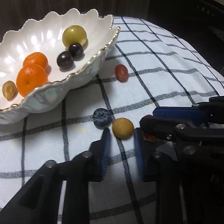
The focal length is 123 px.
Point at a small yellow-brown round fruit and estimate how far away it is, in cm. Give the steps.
Position in the image: (123, 128)
Endpoints: (112, 128), (134, 128)
Apparent size = 134 - 112 = 22 px
True size ~ 2.3 cm
Depth = focal length * true size / apparent size = 123 * 2.3 / 22 = 12.9 cm
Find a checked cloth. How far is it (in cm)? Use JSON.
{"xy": [163, 76], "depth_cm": 18.6}
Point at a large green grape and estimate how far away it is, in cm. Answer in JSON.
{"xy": [74, 35], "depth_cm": 17.8}
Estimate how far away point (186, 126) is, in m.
0.075
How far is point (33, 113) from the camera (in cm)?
13.5
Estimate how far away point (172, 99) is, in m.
0.161
